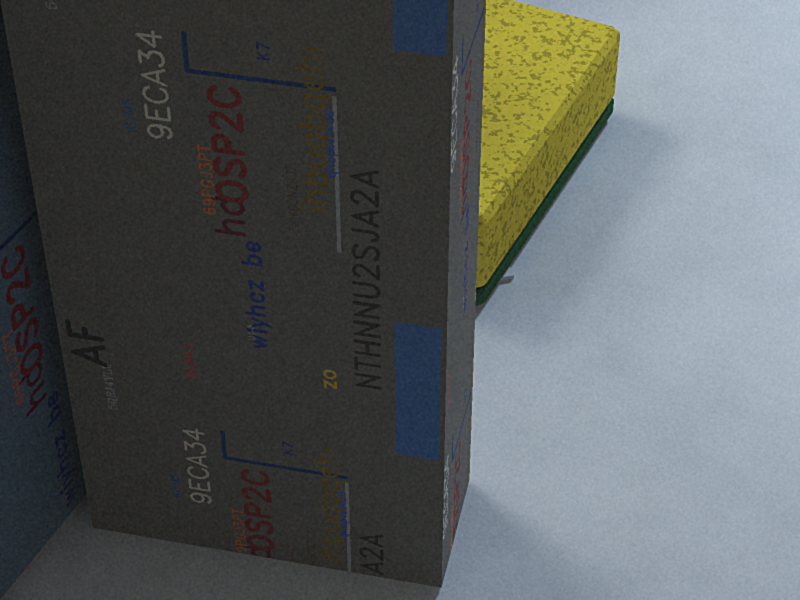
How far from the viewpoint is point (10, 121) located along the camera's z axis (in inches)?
15.44

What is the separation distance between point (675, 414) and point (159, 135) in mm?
187

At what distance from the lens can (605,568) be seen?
461 millimetres

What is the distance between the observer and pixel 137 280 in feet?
1.335

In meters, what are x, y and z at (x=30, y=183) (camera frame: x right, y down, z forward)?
(-0.082, -0.026, 0.407)

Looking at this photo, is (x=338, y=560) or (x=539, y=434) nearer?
(x=338, y=560)

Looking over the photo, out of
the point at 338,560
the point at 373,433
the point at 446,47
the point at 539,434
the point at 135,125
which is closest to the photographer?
the point at 446,47

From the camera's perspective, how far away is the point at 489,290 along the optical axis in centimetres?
53.2

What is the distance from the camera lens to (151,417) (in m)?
0.437

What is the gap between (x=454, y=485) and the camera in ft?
1.479

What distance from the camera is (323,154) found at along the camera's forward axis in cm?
37.1

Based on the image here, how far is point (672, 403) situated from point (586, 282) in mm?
54

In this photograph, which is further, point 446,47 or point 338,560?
point 338,560

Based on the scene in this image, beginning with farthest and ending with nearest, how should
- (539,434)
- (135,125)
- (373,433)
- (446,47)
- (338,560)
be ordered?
1. (539,434)
2. (338,560)
3. (373,433)
4. (135,125)
5. (446,47)

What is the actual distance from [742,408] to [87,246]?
0.640ft

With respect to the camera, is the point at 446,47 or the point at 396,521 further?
the point at 396,521

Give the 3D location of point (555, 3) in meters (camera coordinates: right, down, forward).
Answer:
(0.055, -0.106, 0.652)

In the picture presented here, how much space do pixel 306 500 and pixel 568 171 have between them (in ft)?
0.566

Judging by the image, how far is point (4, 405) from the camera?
425 mm

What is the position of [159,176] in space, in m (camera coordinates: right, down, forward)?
(-0.051, -0.026, 0.385)

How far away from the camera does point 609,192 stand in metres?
0.572

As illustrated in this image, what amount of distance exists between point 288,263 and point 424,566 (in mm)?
98

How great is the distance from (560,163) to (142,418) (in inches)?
7.08
